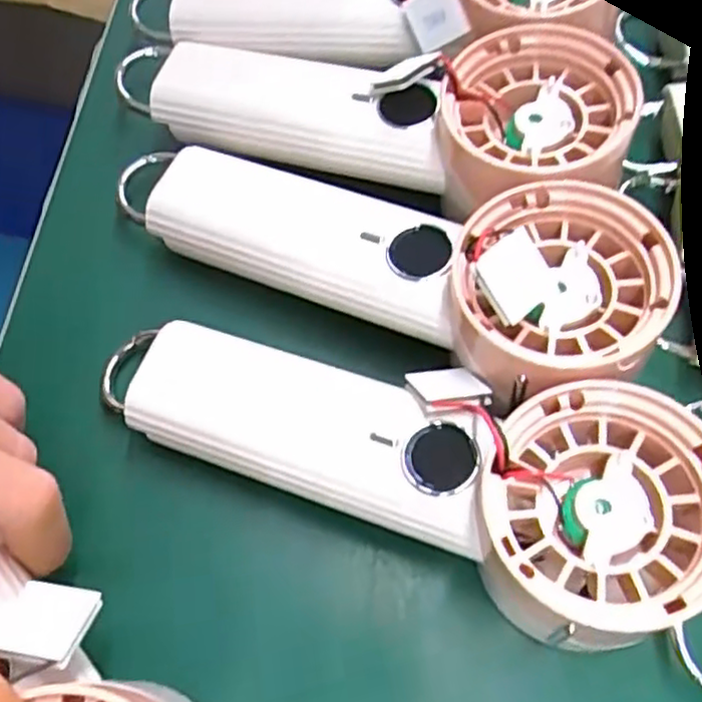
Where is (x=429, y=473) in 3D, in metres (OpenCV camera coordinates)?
(0.022, 0.035, 0.204)

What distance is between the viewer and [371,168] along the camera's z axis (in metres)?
0.269

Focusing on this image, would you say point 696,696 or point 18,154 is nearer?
point 696,696

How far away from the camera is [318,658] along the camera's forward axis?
0.230 m

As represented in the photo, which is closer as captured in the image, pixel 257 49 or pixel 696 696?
pixel 696 696

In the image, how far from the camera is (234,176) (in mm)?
262

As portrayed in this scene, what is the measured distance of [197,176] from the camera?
263mm

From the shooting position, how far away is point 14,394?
0.706 ft

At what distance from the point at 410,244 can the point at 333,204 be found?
3.4cm

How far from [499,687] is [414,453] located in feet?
0.269

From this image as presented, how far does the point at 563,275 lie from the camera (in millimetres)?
220

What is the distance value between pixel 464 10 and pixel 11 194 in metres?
1.000

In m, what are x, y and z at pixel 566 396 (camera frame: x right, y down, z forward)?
(0.058, 0.012, 0.197)

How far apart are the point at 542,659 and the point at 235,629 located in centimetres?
9.6

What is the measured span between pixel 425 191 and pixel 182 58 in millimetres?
116

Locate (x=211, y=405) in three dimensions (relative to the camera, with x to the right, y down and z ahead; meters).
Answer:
(-0.043, 0.017, 0.222)

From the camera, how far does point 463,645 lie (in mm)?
227

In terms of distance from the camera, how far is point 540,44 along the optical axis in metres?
0.254

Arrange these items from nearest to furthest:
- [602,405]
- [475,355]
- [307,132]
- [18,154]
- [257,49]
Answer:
[602,405]
[475,355]
[307,132]
[257,49]
[18,154]

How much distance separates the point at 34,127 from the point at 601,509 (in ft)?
3.093

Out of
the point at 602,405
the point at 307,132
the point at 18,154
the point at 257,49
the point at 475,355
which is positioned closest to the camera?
the point at 602,405

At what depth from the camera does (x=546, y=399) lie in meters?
0.196
